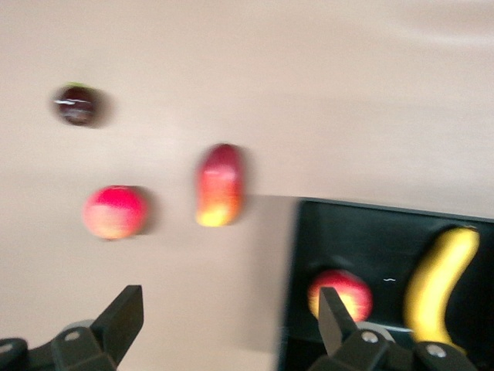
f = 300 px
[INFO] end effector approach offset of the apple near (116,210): 26 centimeters
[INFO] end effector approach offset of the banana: 23 centimeters
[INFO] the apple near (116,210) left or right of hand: left
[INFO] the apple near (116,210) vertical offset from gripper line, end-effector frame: up by 1 centimeter
